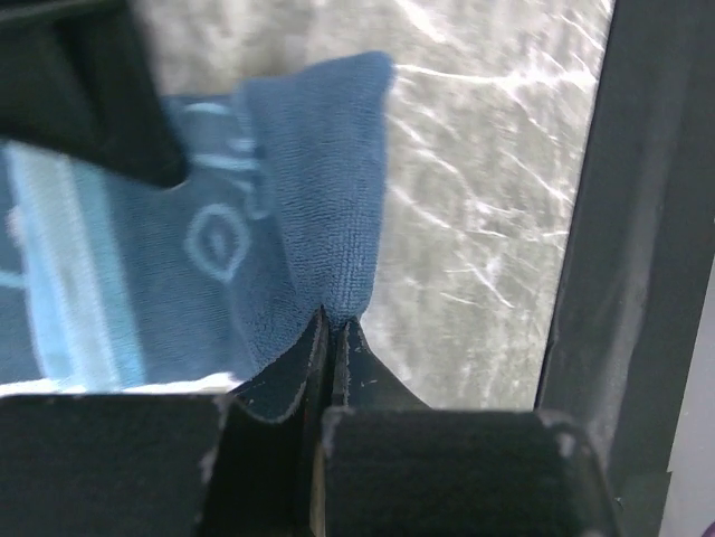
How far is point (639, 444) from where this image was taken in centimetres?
30.2

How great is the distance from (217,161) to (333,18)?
93mm

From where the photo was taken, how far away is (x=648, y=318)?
0.288m

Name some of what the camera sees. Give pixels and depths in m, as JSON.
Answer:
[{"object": "towel", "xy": [324, 168], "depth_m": 0.145}]

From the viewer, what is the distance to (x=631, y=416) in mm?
297

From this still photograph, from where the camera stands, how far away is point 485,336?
26.1 cm

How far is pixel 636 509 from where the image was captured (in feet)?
1.014

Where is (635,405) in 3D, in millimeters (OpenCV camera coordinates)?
(191, 92, 296)

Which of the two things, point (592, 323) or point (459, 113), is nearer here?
point (459, 113)

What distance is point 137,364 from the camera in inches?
7.62

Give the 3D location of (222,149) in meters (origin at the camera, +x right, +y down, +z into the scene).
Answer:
(-0.058, -0.053, 0.189)

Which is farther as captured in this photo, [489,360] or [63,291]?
[489,360]

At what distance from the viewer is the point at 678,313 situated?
29.4 centimetres

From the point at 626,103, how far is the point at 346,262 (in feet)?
0.766

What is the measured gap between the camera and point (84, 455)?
0.104 feet

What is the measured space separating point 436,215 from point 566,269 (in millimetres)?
96

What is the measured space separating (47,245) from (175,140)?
72mm

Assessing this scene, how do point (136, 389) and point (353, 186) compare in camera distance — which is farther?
point (136, 389)
